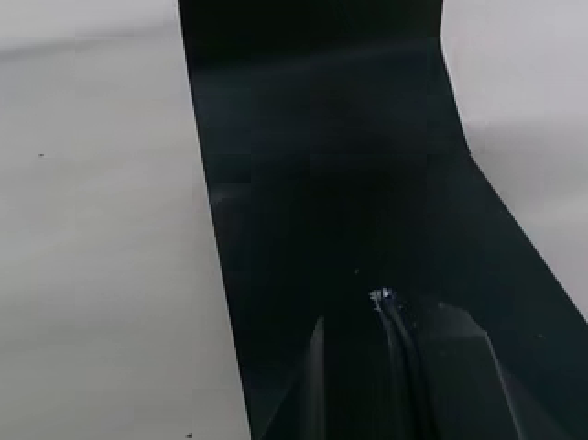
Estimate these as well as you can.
**Question:** Depth to the spot at <317, 70>, please. In cm, please. Just the number.
**Answer:** 14

**Question:** distance camera the spot at <32, 281>
In cm, please. Just the number.
**Answer:** 12

**Question:** Looking at this photo, what's the depth of the spot at <110, 415>? In cm, please. Just the number.
**Answer:** 10

**Question:** Compute the depth of the spot at <394, 140> in camera coordinates. In cm, please. Just the number.
**Answer:** 14

**Question:** the depth at the spot at <407, 110>? In cm, please. Just the number.
**Answer:** 14

**Question:** Tell me the distance between the camera and the spot at <581, 219>. In cm, please. Just the number.
**Answer:** 13

**Question:** Quick one: depth of the spot at <156, 239>? In cm, please. Just the number.
**Answer:** 12

